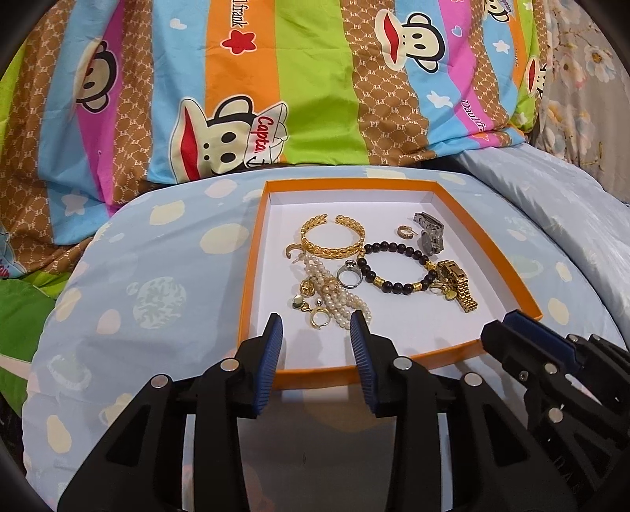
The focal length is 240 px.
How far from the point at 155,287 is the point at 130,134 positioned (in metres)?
0.389

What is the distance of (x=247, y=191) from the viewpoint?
0.975 ft

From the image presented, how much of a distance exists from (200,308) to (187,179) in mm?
301

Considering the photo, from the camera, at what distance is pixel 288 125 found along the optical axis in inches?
15.01

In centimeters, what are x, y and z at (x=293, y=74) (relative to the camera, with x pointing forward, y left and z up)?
(34.7, 3.9, 32.9)

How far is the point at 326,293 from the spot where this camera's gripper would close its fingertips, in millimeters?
39

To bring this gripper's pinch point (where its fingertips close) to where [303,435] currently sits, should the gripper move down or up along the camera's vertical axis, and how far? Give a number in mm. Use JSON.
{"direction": "down", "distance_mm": 60}

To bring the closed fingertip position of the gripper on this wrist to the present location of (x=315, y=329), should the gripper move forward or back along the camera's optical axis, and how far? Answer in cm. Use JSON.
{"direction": "forward", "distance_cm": 2.4}

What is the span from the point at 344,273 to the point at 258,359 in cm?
12.3

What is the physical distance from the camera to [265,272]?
192 millimetres

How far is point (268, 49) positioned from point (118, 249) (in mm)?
420

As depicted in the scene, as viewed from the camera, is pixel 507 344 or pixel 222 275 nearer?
pixel 507 344

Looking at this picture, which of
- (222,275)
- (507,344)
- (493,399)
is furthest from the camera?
(222,275)

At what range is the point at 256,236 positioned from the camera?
7.25 inches

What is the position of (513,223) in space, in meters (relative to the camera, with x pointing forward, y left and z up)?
(0.259, -0.285, 0.046)

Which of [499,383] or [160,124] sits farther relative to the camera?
[160,124]

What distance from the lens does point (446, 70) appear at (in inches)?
15.81

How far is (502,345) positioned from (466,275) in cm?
9.4

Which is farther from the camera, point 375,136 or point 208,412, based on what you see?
point 375,136

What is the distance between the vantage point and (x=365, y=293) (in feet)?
0.583

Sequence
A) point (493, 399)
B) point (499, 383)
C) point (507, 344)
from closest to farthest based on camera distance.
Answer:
point (493, 399) < point (507, 344) < point (499, 383)

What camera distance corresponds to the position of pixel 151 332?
0.144 metres

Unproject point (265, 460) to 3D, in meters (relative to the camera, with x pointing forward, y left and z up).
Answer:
(0.091, 0.026, -0.106)

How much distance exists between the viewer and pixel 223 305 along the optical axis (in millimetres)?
167

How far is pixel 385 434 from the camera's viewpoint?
0.101 m

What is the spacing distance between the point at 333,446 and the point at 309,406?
0.089ft

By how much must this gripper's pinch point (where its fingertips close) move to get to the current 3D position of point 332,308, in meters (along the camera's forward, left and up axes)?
(0.030, -0.012, -0.001)
